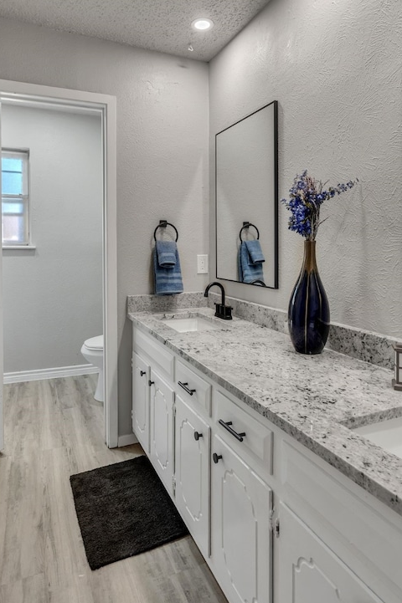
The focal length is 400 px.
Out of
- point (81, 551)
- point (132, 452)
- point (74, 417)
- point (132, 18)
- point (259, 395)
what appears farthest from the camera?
point (74, 417)

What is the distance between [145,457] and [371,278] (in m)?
1.74

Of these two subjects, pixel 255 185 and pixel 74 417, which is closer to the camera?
pixel 255 185

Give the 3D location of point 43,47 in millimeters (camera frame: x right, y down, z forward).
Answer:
(-918, -1490, 2172)

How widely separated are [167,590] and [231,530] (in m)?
0.47

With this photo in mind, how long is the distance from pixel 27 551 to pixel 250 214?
193 cm

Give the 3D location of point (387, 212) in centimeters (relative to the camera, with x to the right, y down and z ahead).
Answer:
(66, -32, 141)

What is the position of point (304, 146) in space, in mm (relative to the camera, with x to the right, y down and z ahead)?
(479, -721, 1793)

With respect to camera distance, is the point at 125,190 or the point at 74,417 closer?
the point at 125,190

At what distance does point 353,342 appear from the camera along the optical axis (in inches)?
61.3

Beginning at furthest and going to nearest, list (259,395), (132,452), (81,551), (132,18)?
(132,452)
(132,18)
(81,551)
(259,395)

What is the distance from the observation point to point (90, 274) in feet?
12.7

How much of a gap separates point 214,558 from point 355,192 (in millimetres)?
1454

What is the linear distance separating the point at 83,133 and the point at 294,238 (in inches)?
106

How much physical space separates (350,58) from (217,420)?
1.47 m

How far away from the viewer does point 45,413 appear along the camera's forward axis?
3.07 meters

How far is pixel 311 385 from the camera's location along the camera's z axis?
125 cm

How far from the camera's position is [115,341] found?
8.33 ft

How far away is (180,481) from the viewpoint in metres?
1.80

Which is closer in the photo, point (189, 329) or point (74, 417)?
point (189, 329)

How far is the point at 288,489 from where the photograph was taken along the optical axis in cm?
105

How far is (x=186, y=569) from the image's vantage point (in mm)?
1682

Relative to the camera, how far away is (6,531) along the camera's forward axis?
1.86 metres
